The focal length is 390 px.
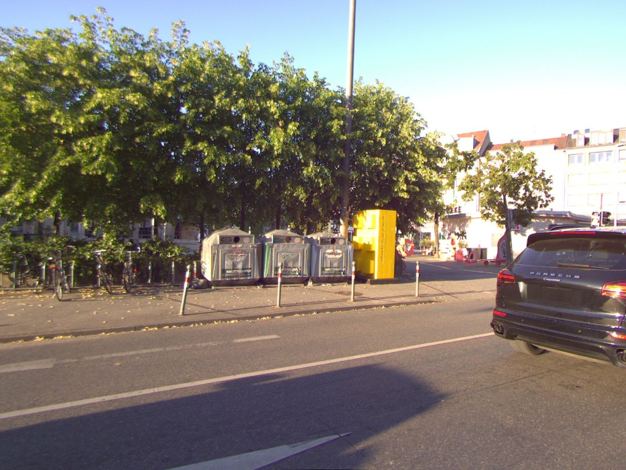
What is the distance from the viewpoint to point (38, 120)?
395 inches

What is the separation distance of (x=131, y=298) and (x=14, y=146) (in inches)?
185

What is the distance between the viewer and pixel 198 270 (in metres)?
11.9

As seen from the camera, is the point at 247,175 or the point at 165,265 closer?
the point at 165,265

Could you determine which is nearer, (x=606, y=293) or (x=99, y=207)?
(x=606, y=293)

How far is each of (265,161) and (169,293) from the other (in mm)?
4775

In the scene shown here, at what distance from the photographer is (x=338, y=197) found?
13943 millimetres

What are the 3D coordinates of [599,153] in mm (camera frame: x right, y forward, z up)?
(44781, 58517, 12228)

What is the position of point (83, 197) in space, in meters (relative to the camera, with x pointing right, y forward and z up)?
(-5.92, 10.23, 0.92)

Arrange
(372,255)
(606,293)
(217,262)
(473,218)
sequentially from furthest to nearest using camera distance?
(473,218) > (372,255) > (217,262) > (606,293)

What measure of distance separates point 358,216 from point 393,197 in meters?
1.96

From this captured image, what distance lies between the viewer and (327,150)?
1288 centimetres

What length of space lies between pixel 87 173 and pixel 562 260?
10.7 metres

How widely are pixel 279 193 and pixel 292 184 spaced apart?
19.4 inches

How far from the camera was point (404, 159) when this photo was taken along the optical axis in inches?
587

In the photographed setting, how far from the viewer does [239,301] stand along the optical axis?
8.74 metres

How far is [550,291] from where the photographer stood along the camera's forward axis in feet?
13.2

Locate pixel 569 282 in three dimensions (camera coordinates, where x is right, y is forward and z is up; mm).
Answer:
(2493, 3634, -445)

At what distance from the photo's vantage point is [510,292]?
418 cm

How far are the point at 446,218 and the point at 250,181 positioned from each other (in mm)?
30018

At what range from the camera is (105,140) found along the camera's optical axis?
967 cm

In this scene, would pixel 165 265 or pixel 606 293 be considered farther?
pixel 165 265

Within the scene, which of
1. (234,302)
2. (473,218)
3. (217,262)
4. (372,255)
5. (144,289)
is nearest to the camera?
(234,302)
